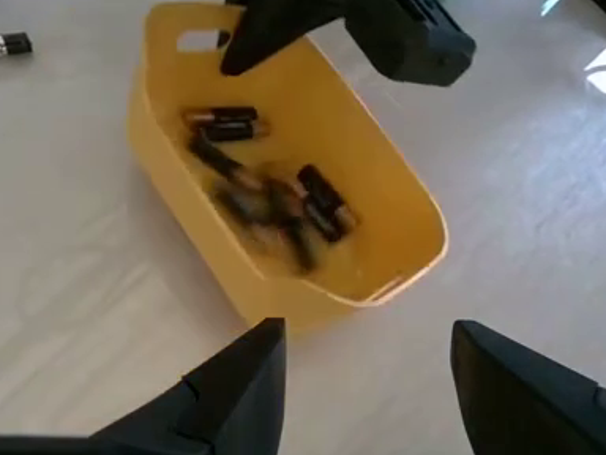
The approach-axis offset between the TCP and the yellow tray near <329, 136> is 19 centimetres.
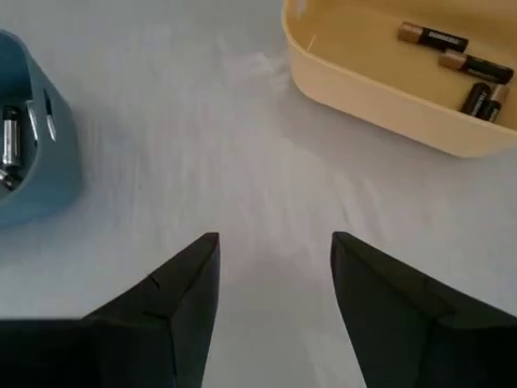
The approach-axis offset between the TCP and the Duracell battery near <414, 33> is 16 centimetres.
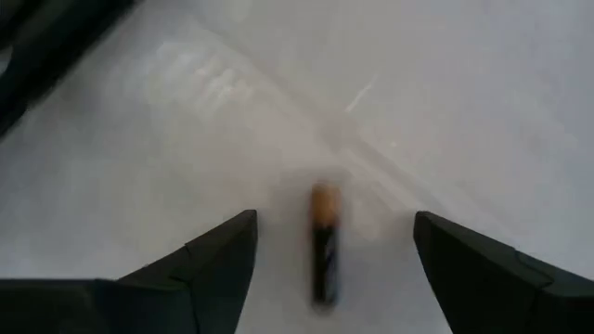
The approach-axis offset between the TCP and the black-and-copper battery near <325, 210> is 1 centimetre.
